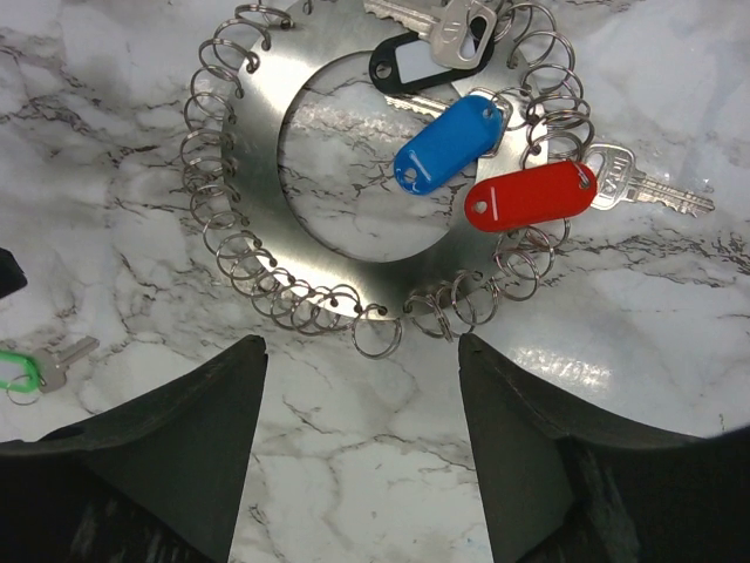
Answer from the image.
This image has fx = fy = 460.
Is the black-tagged key at (404, 59) positioned on the right or on the left of the red-tagged key at (531, 195), as seen in the image?
A) right
B) left

B)

To get the green-tagged key at (35, 370) over to the blue-tagged key at (449, 144), would it have to go right or left in the image?
A) right
B) left

A)

Depth relative to the camera, the red-tagged key at (531, 195) vs the green-tagged key at (35, 370): closer or farther?
A) closer
B) farther

A)

